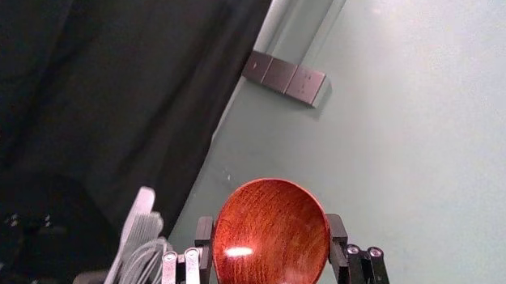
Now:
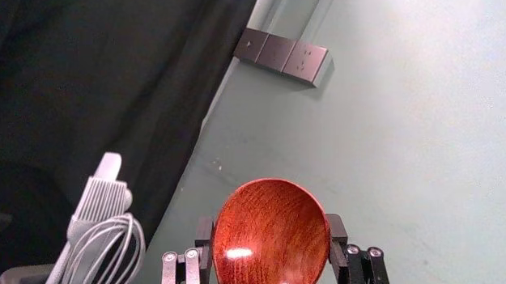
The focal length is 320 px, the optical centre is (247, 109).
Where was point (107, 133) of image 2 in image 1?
[129, 145]
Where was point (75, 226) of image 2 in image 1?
[125, 247]
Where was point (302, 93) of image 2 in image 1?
[302, 113]
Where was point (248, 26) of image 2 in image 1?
[255, 48]
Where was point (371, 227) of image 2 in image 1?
[361, 235]
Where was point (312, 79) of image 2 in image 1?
[311, 101]
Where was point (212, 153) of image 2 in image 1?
[222, 163]
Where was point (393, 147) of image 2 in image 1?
[383, 165]
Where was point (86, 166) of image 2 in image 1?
[111, 174]
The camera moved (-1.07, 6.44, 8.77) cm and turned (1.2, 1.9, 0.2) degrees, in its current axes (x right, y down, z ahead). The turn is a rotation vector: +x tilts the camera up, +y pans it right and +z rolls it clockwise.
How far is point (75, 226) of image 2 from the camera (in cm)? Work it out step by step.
In image 1: (125, 247)
Lens distortion: small
With the camera's turn undone = (125, 247) rotated by (-1.2, -1.9, -0.2) degrees = (112, 257)
Shift in x = 112 - 75 = 37 px
Pixels from centre = 112 - 247 = -135 px
Depth = (focal length × move right - pixels from centre × move ahead) / shift = (320 × (-1.07) - (-135) × 8.77) / 37 = (-342.4 - (-1183.95)) / 37 = 841.55 / 37 = 22.7 cm
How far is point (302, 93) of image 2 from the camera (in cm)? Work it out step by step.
In image 1: (302, 113)
Lens distortion: small
With the camera's turn undone = (302, 113) rotated by (-1.2, -1.9, -0.2) degrees = (291, 119)
Shift in y = 119 - 93 = 26 px
Pixels from centre = 119 - 109 = 10 px
Depth = (focal length × move down - pixels from centre × move ahead) / shift = (320 × 6.44 - 10 × 8.77) / 26 = (2060.8 - 87.7) / 26 = 1973.1 / 26 = 75.9 cm
